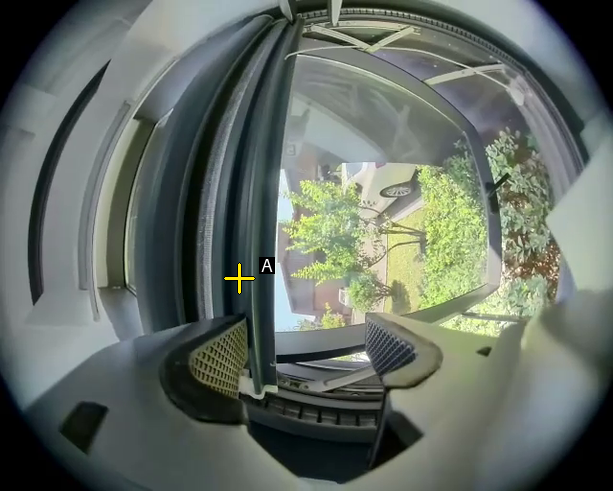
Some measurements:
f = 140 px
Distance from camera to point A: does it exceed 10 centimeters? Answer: no
